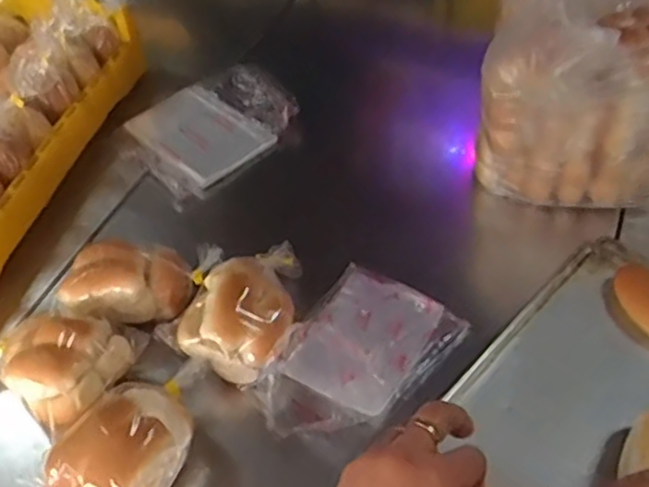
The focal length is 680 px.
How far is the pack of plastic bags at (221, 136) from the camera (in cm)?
98.1
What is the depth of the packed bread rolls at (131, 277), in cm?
75.3
